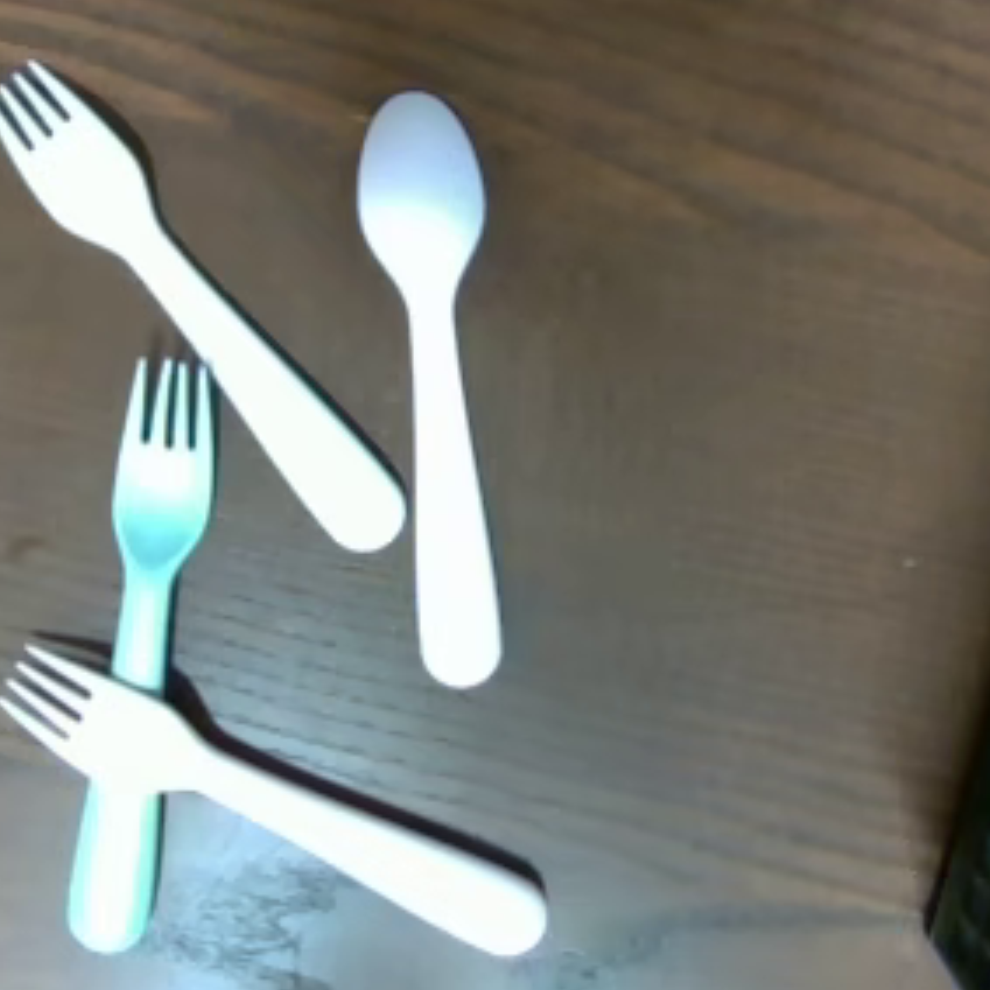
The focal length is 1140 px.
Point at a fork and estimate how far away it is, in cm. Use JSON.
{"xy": [78, 166], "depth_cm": 29.9}
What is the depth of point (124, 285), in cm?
30.8
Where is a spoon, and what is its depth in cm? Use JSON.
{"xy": [421, 194], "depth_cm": 30.4}
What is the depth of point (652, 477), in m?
0.315
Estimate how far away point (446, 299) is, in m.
0.309
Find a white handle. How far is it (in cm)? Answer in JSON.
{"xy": [334, 474], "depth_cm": 30.6}
